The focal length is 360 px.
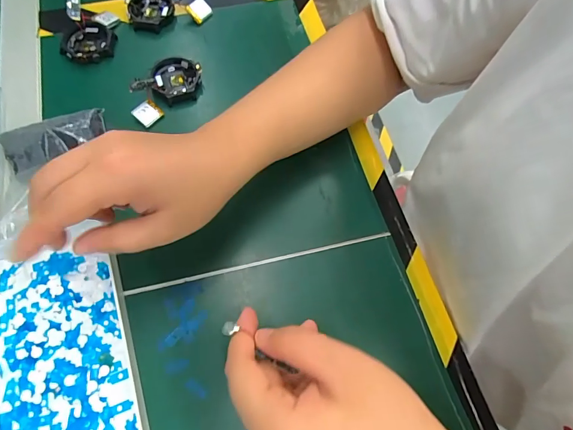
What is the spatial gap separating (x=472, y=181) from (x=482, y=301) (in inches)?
3.32

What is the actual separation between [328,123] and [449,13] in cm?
10.4

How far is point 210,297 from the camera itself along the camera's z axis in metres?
0.276

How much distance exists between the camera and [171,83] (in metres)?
0.355

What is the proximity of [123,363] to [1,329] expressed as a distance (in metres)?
0.094

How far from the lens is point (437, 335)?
0.283m

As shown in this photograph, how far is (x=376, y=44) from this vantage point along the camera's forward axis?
0.983ft

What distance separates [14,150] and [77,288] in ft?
0.453

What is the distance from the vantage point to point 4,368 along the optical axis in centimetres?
23.1

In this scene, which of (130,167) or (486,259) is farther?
(486,259)

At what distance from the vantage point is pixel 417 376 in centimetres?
26.9

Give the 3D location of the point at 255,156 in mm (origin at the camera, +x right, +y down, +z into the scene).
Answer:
(-22, -39, 241)

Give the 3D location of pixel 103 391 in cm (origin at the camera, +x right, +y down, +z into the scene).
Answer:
(-12.9, 12.5, 23.7)

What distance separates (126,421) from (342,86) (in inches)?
11.61

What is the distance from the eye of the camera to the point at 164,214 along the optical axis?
20.0cm

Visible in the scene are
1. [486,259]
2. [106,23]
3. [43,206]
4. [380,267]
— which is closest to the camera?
[43,206]

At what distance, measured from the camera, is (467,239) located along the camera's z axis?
0.247 meters

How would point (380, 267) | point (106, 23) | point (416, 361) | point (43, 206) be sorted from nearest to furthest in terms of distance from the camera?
point (43, 206), point (416, 361), point (380, 267), point (106, 23)

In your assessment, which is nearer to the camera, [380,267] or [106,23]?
[380,267]

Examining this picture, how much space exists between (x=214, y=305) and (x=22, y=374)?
143 millimetres

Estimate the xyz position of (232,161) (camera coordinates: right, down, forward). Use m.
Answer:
(-0.035, -0.034, 0.227)

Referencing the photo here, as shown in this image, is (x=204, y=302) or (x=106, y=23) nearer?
(x=204, y=302)

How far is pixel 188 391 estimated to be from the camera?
0.803ft
